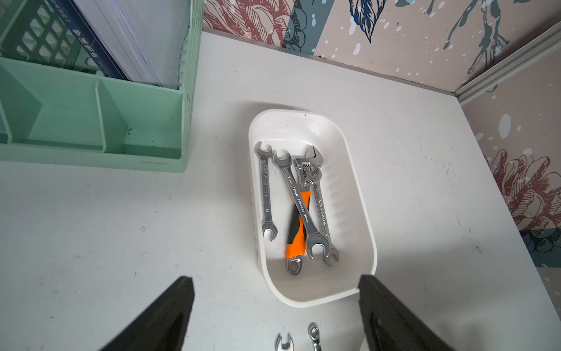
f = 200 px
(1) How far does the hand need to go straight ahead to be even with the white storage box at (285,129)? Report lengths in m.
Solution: In the pointing direction, the distance still to close between the jaws and the white storage box at (285,129) is 0.279 meters.
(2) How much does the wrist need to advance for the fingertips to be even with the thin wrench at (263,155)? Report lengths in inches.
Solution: In the gripper's forward direction, the gap from the tips to the thin wrench at (263,155) measures 10.1 inches.
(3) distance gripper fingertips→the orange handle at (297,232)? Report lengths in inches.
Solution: From the fingertips, the distance to the orange handle at (297,232) comes to 8.3 inches.
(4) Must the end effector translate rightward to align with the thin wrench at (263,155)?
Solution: no
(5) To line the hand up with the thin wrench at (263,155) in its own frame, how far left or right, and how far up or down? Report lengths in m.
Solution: Aligning the claw with the thin wrench at (263,155) in the tool frame takes 0.023 meters to the left and 0.043 meters down.
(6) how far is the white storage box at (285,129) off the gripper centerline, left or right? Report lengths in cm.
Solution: With respect to the gripper tips, the lateral displacement of the white storage box at (285,129) is 1.4 centimeters to the right.
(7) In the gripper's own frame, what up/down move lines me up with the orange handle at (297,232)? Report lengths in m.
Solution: The TCP, moving up or down in gripper coordinates to center on the orange handle at (297,232), needs to go 0.126 meters down.
